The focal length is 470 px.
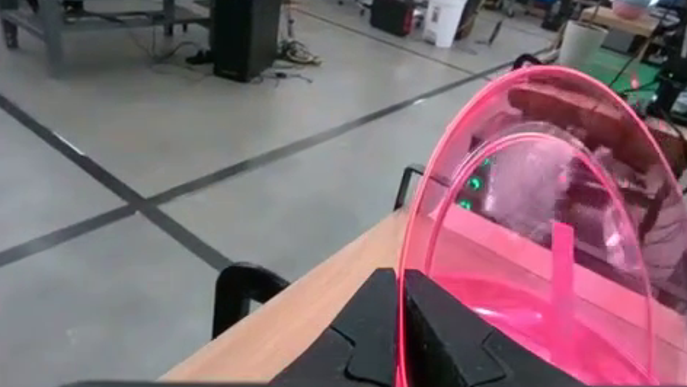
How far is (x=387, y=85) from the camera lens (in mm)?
3669

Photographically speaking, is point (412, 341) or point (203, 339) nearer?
point (412, 341)

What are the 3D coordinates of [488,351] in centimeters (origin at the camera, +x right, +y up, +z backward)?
(2.1, -2.2, -6.5)

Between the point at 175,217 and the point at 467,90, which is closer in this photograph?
the point at 175,217

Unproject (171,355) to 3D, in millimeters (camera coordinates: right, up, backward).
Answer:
(-483, -456, -1318)

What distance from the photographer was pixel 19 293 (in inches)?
55.33

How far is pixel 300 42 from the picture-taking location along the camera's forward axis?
415.5cm

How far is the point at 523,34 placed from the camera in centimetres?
523.9

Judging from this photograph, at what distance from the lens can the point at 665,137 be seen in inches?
44.43

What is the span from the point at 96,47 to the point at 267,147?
1700 mm

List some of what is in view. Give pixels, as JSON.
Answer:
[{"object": "pink plate", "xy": [510, 310]}]

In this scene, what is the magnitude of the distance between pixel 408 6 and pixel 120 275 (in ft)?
13.269

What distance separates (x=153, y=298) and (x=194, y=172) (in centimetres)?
78.5

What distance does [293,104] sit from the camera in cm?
301.2

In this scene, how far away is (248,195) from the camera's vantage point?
2054 mm

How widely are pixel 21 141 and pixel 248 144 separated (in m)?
0.983

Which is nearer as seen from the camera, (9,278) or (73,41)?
(9,278)

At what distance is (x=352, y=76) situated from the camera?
372.3 cm
